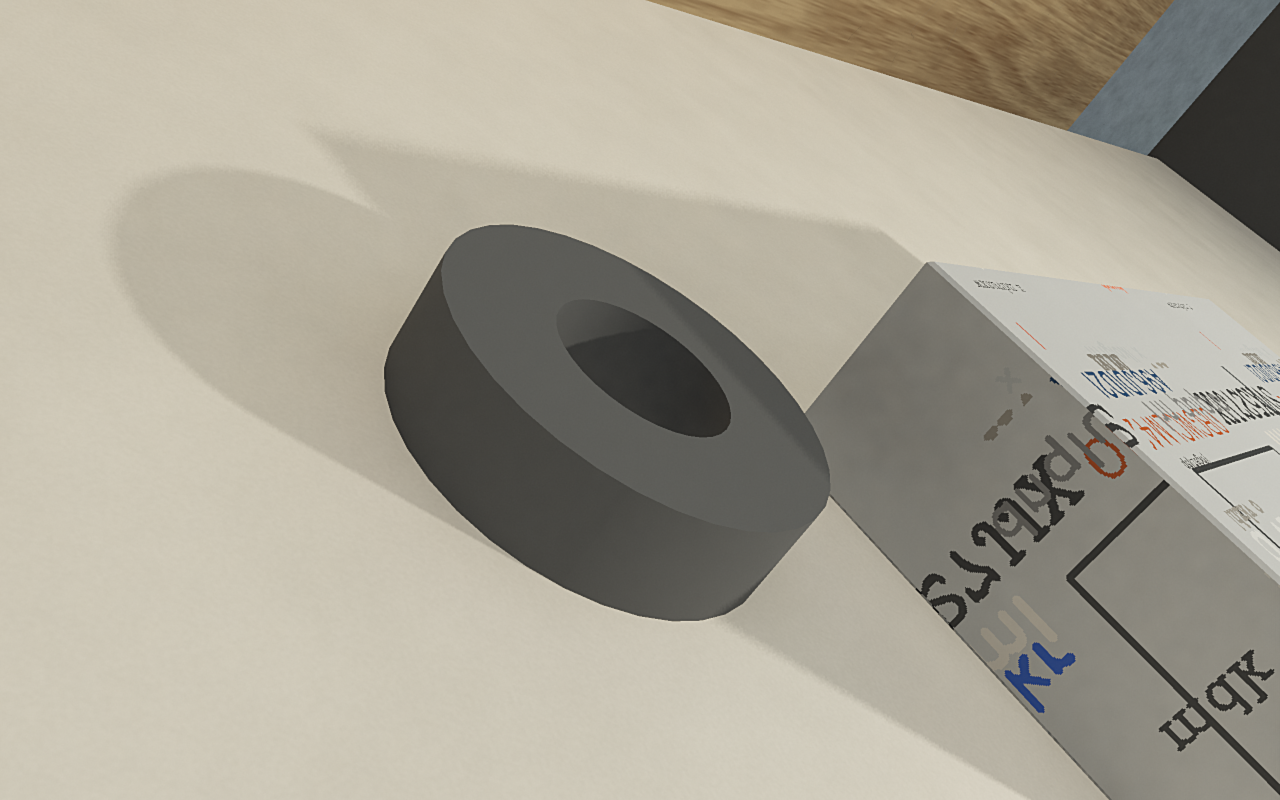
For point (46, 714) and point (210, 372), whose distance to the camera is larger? point (210, 372)
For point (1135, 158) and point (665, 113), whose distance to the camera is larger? point (1135, 158)
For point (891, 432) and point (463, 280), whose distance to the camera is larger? point (891, 432)
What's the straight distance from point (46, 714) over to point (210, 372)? 0.060 m
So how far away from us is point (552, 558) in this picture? 0.166 m
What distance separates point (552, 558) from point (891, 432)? 0.087 m
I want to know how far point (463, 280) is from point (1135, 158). 1.222 m
